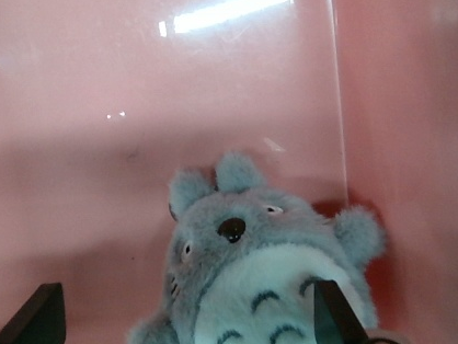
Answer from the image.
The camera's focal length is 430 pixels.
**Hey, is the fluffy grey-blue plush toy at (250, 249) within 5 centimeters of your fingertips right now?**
yes

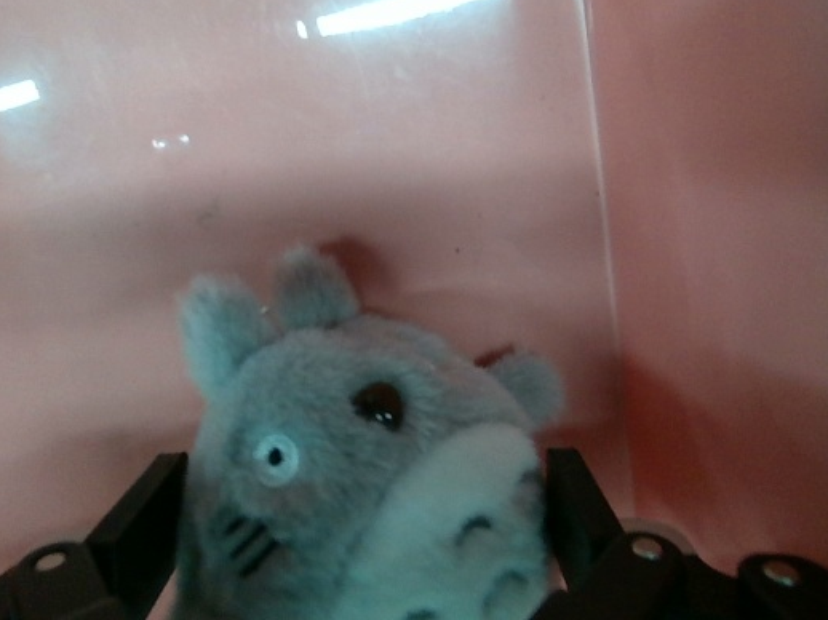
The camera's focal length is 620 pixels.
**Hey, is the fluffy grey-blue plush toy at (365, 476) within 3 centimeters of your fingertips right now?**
no

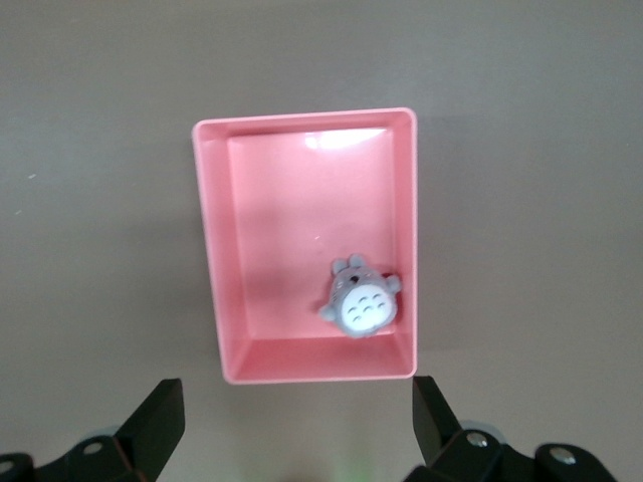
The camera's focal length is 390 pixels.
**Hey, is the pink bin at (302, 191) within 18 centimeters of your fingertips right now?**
no

